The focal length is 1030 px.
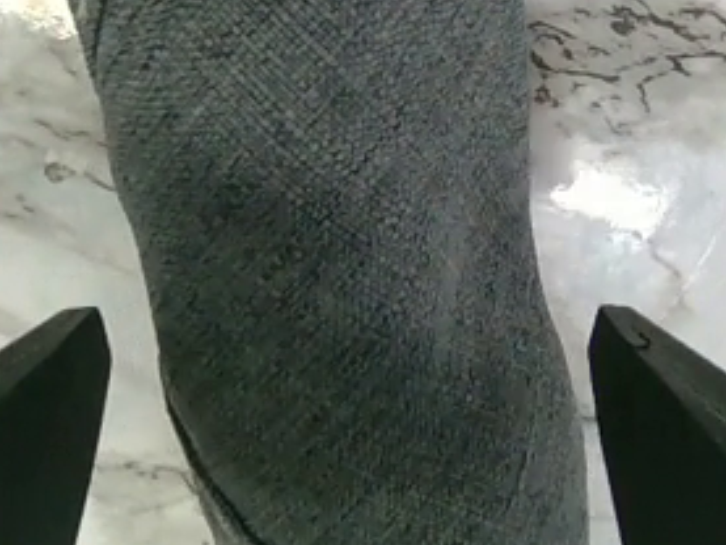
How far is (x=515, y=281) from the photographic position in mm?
153

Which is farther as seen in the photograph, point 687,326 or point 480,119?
point 687,326

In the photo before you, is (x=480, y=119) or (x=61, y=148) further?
(x=61, y=148)

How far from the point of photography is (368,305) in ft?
0.429

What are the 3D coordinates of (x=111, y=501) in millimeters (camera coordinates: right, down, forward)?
(-49, 44, 205)

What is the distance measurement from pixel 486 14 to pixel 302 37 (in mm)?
27

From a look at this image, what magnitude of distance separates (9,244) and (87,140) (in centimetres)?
2.5

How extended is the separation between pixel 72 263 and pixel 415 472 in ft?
0.245

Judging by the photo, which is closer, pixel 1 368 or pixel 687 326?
pixel 1 368

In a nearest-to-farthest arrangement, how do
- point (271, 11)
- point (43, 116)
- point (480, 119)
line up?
point (271, 11) → point (480, 119) → point (43, 116)

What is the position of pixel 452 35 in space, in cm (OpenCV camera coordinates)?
(1.1, -2.9, 12.6)

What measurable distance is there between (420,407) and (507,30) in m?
0.052

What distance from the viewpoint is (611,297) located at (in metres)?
0.184

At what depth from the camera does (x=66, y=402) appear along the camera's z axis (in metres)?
0.131

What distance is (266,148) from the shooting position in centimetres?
12.2

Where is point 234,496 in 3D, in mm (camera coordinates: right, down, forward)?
(-18, 31, 144)

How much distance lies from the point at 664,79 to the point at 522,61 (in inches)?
1.25

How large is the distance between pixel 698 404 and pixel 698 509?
10 mm

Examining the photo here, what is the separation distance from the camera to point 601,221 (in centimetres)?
17.7

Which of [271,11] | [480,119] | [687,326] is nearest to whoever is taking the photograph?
[271,11]

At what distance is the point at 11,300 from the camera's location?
18.3cm

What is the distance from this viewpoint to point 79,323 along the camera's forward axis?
0.463 feet

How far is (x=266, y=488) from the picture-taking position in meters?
0.142
